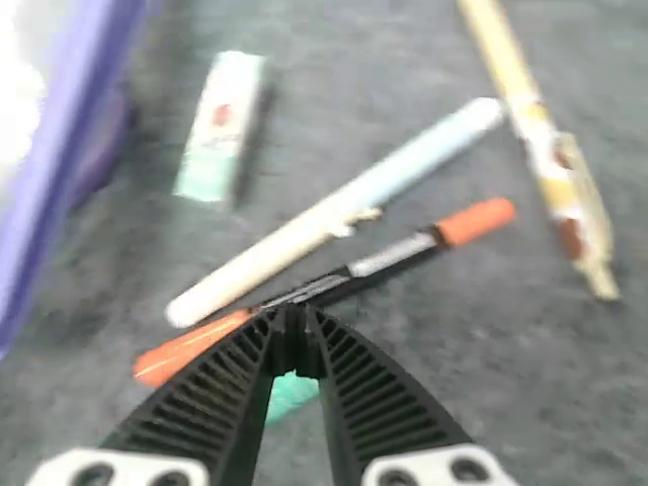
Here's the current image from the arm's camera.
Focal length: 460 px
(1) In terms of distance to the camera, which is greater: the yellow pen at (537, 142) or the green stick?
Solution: the yellow pen
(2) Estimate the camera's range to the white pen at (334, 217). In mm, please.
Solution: 163 mm
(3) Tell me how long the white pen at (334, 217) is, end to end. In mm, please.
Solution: 144 mm
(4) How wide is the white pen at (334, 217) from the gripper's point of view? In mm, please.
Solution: 17 mm
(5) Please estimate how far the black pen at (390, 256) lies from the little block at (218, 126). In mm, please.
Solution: 78 mm
